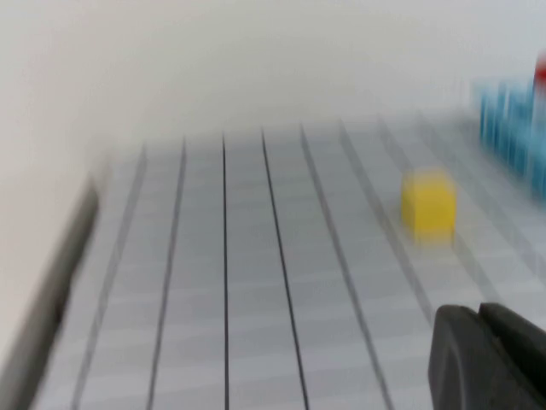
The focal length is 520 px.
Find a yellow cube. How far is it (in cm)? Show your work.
Pixel: (428, 202)
Edges: (401, 207), (456, 207)
Size in pixels = 456 − 401 = 55 px
Actual size ≈ 4.7 cm
Distance = focal length × actual size ÷ size in pixels = 520 × 4.7 ÷ 55 = 44.4 cm
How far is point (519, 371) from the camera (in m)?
0.08
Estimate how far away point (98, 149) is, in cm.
66.6
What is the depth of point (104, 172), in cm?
68.1
